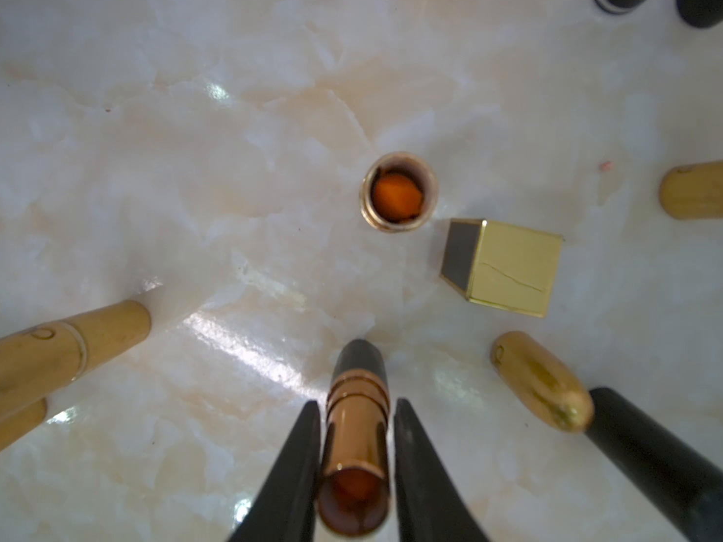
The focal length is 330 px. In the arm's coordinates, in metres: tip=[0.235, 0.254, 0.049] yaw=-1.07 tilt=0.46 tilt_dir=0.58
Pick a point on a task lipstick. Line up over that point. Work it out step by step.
Task lipstick: at (355, 452)
Going straight down, the gripper lands at: (358, 423)
Offset right in the picture ≈ 0.001 m
Offset up in the picture ≈ 0.008 m (as if seen from straight overhead; perspective puts the point's pixel below the landing spot)
Picture right, in the arm's axes = (cos(yaw), sin(yaw)) = (cos(-1.07), sin(-1.07)) = (0.480, -0.877)
Picture up, in the arm's axes = (-sin(yaw), cos(yaw)) = (0.877, 0.480)
Move = offset right × picture right + offset up × picture up = 0.001 × (0.480, -0.877) + 0.008 × (0.877, 0.480) = (0.007, 0.003) m
Target = tip + move = (0.235, 0.254) + (0.007, 0.003) = (0.242, 0.257) m
Length of the move = √(0.007² + 0.003²) = 0.008 m
Already lined up (within 0.02 m)? 0.008 < 0.02, so yes
